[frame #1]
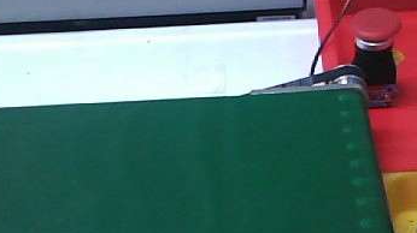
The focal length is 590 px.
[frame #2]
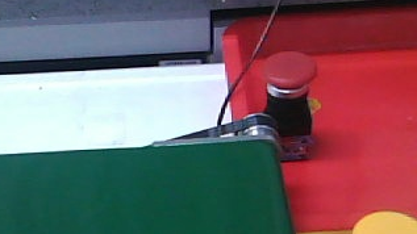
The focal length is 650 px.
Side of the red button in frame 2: right.
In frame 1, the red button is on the right.
